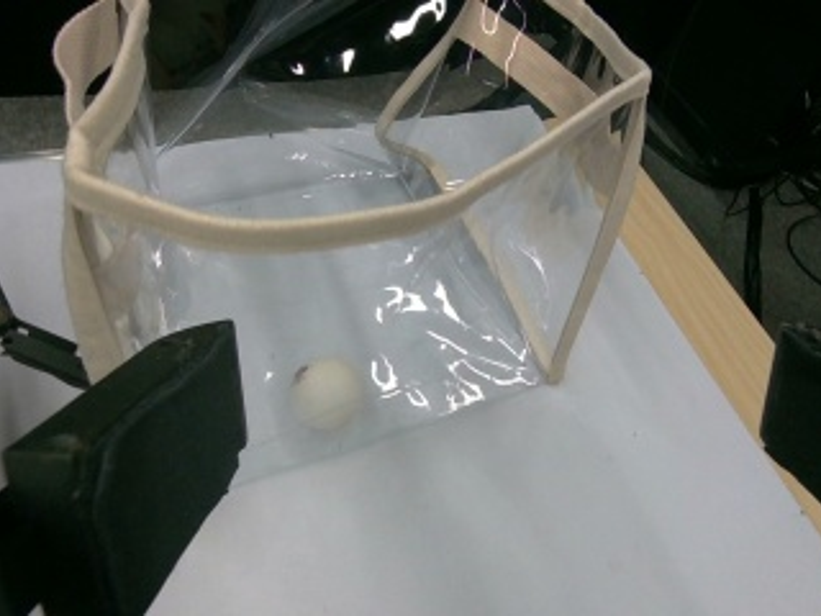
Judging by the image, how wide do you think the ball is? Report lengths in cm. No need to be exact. 4
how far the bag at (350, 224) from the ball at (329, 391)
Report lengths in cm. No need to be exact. 18
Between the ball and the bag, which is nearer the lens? bag
